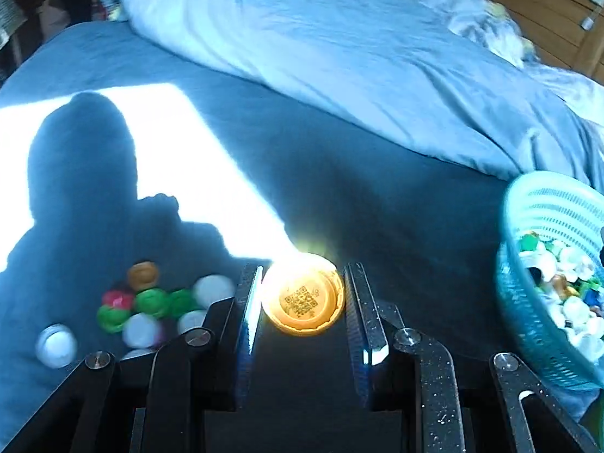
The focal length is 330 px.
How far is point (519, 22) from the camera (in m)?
1.15
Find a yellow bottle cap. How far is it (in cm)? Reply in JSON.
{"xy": [302, 289], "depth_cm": 11.0}
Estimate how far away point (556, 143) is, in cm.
52.2
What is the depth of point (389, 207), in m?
0.46
